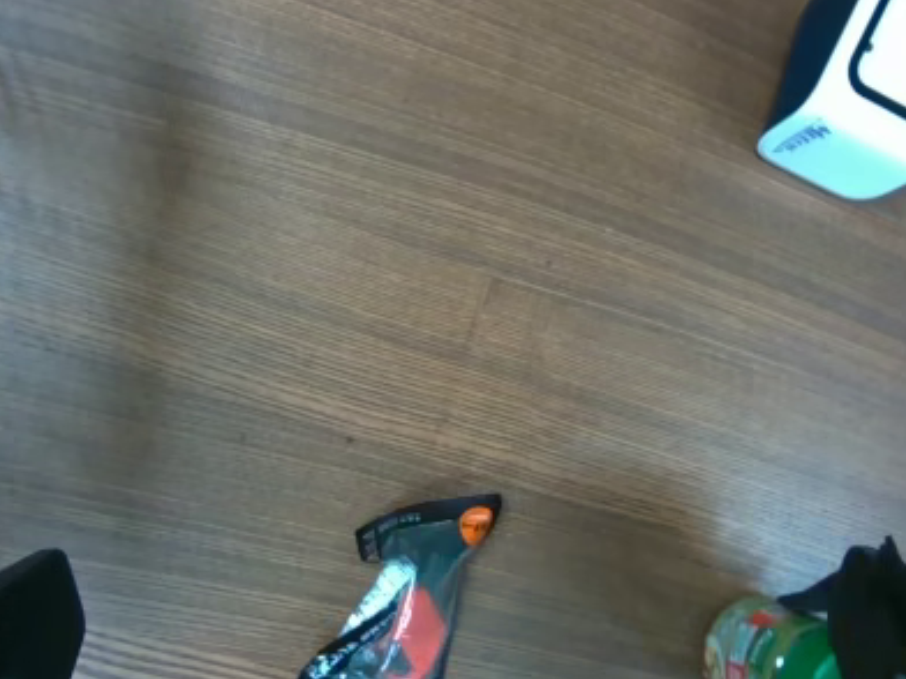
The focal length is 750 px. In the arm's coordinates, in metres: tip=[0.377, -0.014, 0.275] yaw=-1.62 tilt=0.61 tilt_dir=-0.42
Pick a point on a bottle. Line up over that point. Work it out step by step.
Bottle: at (773, 677)
Going straight down, the gripper lands at: (312, 448)
Error right in the picture ≈ 0.207 m
Error up in the picture ≈ -0.102 m
Picture right, in the arm's axes = (cos(yaw), sin(yaw)) = (cos(-1.62), sin(-1.62)) = (-0.049, -0.999)
Picture up, in the arm's axes = (-sin(yaw), cos(yaw)) = (0.999, -0.049)
Move = error right * picture right + error up * picture up = 0.207 * (-0.049, -0.999) + (-0.102) * (0.999, -0.049) = (-0.112, -0.202) m
New position = tip + move = (0.377, -0.014) + (-0.112, -0.202) = (0.265, -0.216) m
Length of the move = sqrt((-0.112)^2 + (-0.202)^2) = 0.231 m
Already lined up (within 0.02 m)? 0.231 >= 0.02, so no
